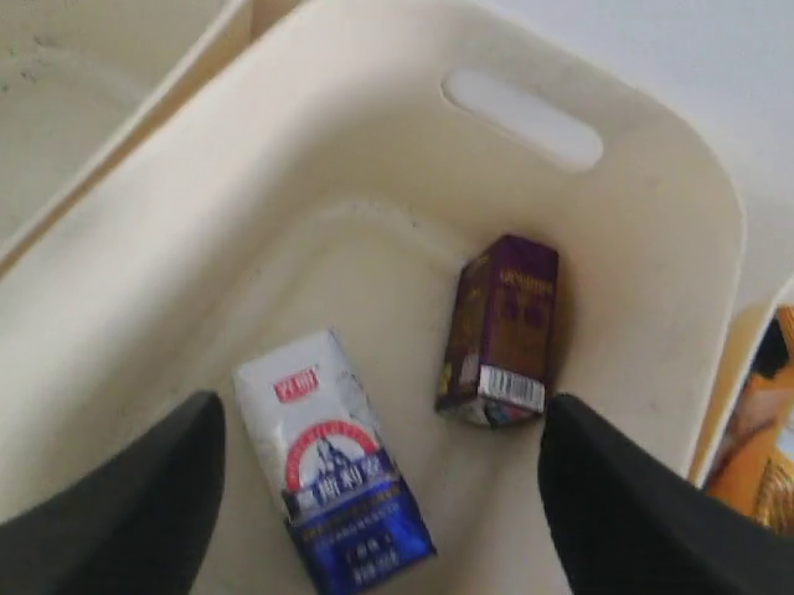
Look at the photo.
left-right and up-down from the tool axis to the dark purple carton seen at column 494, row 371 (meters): right by 0.045, down by 0.063
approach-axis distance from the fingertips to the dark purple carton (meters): 0.133
